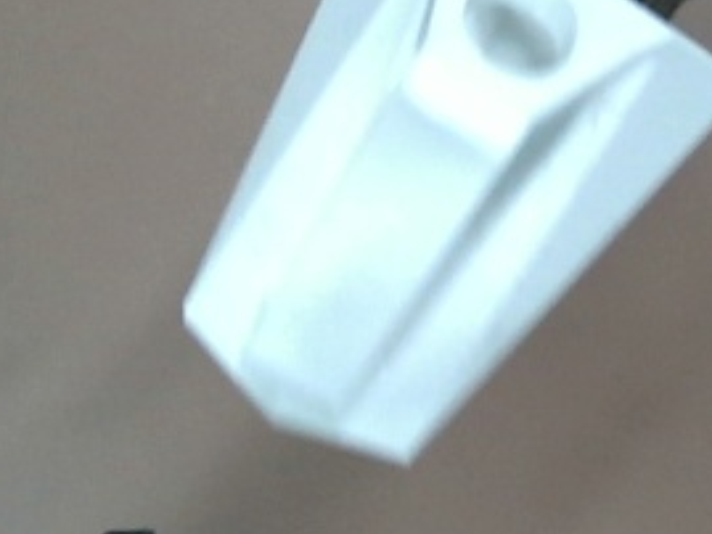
Tell me how far it is between point x=258, y=62 and point x=625, y=379. [centimeters] Return JSON. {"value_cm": 29.7}
Tell me the distance between the camera and point x=236, y=511. [centimeters] Return JSON. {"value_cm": 61.7}
How far away does point x=453, y=342 sit from the point where this was shot in centimeters? Return JSON. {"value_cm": 20.6}
